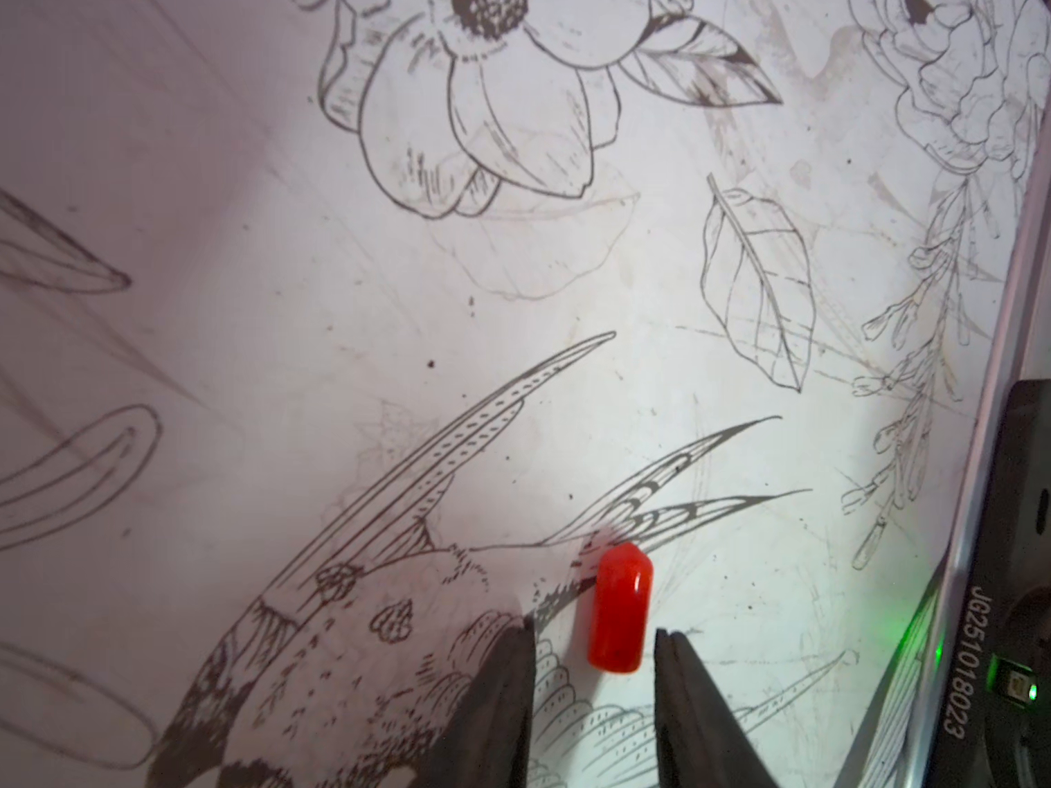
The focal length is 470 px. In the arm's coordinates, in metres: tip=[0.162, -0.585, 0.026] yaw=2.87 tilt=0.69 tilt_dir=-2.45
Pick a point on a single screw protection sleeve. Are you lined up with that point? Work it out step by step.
Single screw protection sleeve: at (620, 606)
Spot straight below the gripper: (590, 650)
Offset right in the image ≈ 0.006 m
Offset up in the image ≈ 0.008 m
Image right, in the arm's axes = (cos(yaw), sin(yaw)) = (cos(2.87), sin(2.87)) = (-0.963, 0.268)
Image up, in the arm's axes = (-sin(yaw), cos(yaw)) = (-0.268, -0.963)
Move = offset right · image right + offset up · image up = 0.006 · (-0.963, 0.268) + 0.008 · (-0.268, -0.963) = (-0.008, -0.006) m
New position = tip + move = (0.162, -0.585) + (-0.008, -0.006) = (0.154, -0.591) m
Length of the move = √((-0.008)² + (-0.006)²) = 0.010 m
Lined up (within 0.02 m)? 0.010 < 0.02, so yes
